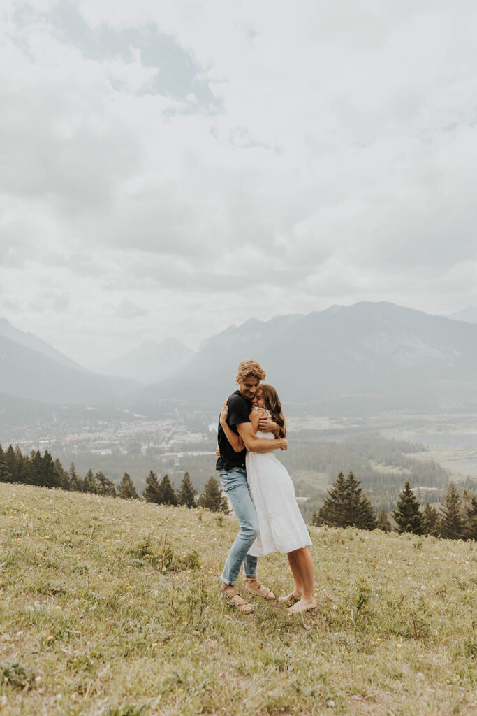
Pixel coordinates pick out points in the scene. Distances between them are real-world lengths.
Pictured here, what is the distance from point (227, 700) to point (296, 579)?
3.23 meters

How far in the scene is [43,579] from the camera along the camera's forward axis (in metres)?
5.91

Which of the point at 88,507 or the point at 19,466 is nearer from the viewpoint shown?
the point at 88,507

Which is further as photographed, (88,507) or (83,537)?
(88,507)

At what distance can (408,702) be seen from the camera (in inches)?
154

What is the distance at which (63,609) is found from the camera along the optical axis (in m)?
5.13

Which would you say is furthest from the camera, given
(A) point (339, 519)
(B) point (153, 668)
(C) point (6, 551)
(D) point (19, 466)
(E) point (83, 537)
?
(D) point (19, 466)

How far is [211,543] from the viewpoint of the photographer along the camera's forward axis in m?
10.6

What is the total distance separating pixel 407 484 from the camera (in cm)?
3822

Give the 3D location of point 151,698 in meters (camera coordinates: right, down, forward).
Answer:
(-0.86, 3.38, 3.57)

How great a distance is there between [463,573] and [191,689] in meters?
9.28

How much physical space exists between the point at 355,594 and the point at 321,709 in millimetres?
3200

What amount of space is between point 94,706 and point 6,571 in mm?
3592

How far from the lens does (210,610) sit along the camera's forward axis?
5812 millimetres

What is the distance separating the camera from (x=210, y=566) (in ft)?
26.8

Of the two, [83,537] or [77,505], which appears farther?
[77,505]

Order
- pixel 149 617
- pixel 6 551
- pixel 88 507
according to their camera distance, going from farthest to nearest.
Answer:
pixel 88 507 > pixel 6 551 > pixel 149 617

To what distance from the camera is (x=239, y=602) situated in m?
6.20

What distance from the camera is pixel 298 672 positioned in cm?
431

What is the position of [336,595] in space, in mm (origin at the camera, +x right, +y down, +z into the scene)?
(1996, 4806, 7285)

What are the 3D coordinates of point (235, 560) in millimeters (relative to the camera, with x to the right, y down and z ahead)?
(-49, 3560, 6328)

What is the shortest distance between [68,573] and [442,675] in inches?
236

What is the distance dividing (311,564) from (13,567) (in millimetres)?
5131
